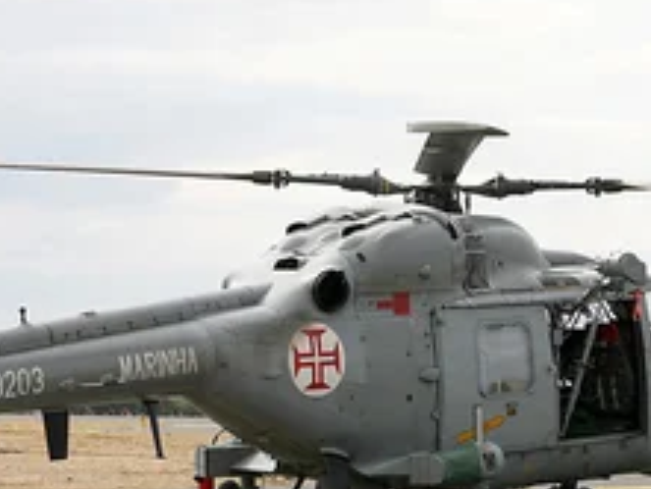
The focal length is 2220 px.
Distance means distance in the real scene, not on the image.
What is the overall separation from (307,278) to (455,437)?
232 cm

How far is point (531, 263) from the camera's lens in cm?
2431

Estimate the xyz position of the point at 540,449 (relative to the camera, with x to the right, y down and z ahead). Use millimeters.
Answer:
(2307, 2195, 23719)

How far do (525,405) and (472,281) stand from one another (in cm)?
144

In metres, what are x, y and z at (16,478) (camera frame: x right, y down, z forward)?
(-5.06, 3.83, 36.40)

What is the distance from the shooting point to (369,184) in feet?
75.4

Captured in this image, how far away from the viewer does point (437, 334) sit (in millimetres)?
23238

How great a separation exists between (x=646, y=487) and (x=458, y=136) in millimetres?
11993

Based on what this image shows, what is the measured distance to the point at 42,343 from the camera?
20916mm

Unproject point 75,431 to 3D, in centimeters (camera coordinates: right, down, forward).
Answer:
(-641, 479, 5700)

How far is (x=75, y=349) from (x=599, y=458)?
21.3 feet

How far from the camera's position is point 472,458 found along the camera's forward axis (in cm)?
2277

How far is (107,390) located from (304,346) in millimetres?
2298

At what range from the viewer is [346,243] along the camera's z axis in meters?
23.0

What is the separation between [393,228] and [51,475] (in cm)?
1544

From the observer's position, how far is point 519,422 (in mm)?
23476

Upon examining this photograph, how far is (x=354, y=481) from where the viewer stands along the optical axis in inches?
909

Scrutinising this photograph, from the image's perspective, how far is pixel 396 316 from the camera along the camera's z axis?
23.1 meters
